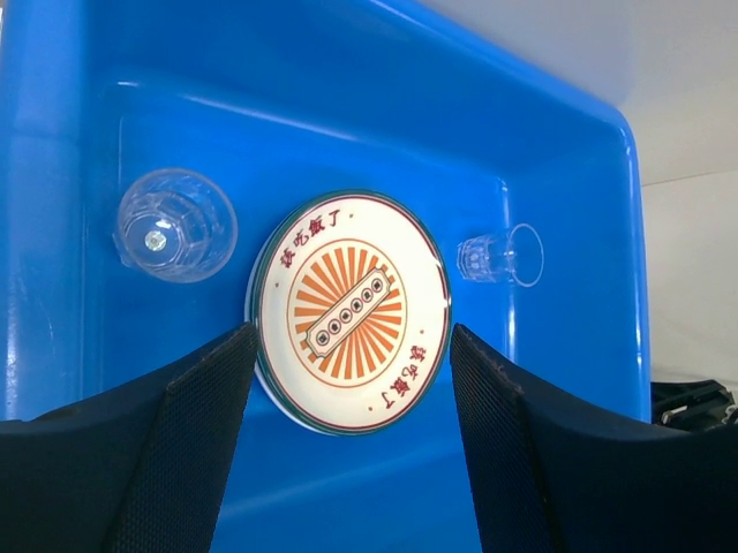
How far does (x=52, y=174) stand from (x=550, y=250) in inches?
19.07

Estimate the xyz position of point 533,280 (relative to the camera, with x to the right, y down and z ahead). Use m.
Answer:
(0.173, 0.000, 0.475)

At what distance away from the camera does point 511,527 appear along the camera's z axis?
0.08 metres

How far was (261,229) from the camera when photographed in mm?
353

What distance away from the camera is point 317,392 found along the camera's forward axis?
1.159ft

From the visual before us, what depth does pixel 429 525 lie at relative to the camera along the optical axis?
1.115ft

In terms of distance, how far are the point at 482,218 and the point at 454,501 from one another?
1.000 feet

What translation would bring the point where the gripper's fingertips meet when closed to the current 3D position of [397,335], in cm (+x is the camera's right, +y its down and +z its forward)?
(3.2, 3.3, 26.3)

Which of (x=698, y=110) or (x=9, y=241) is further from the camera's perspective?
(x=698, y=110)

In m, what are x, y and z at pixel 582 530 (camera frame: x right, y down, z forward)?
(0.029, 0.034, 0.061)

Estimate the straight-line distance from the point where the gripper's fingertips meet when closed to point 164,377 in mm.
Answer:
65

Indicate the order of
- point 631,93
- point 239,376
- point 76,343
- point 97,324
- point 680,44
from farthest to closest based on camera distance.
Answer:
point 631,93 → point 680,44 → point 97,324 → point 76,343 → point 239,376

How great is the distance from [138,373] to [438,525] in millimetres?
243

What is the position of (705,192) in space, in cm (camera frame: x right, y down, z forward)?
(51.7, -13.5, 68.8)

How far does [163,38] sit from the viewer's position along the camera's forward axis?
266 millimetres

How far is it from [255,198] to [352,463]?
240 mm

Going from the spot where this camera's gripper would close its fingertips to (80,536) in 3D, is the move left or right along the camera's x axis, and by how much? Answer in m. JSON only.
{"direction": "left", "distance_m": 0.035}

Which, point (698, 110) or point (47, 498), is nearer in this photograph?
point (47, 498)

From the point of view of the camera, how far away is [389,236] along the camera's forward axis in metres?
0.40

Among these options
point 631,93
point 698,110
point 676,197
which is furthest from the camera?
point 676,197

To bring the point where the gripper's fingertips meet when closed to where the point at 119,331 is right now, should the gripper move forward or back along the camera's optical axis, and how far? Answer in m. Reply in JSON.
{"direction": "forward", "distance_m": 0.139}

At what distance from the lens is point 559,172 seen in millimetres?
504

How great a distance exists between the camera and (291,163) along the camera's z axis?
37.1 centimetres

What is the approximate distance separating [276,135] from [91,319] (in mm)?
192

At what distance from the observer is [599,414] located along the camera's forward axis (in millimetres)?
77

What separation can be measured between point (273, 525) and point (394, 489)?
0.11m

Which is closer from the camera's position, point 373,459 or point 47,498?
point 47,498
